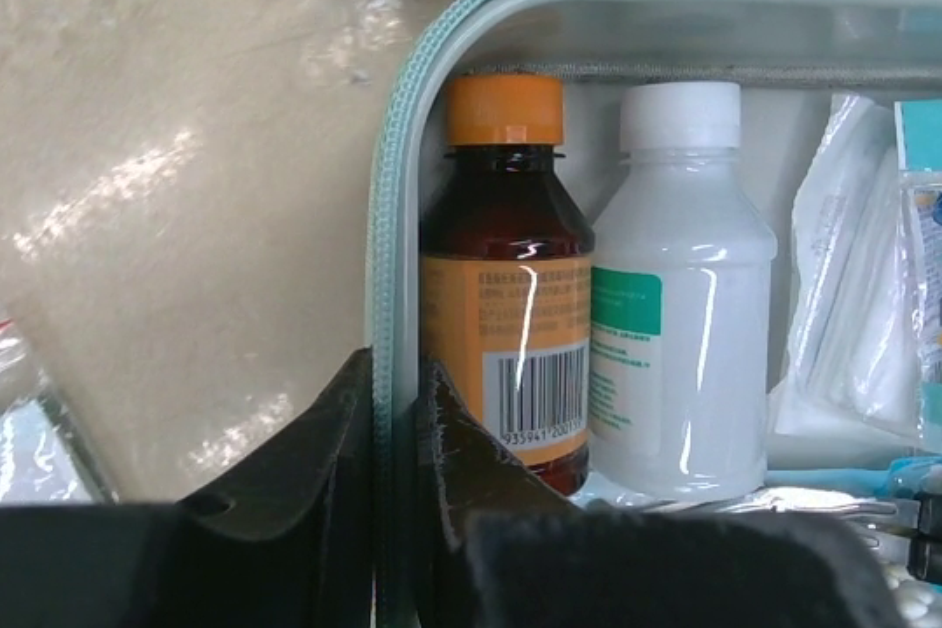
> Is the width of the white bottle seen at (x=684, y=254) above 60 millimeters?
Nope
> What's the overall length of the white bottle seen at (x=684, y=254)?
100 millimeters
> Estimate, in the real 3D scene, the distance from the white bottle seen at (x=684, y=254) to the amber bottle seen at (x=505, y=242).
43 millimeters
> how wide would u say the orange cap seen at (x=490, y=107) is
15 millimeters
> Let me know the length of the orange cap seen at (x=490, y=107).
26 millimeters
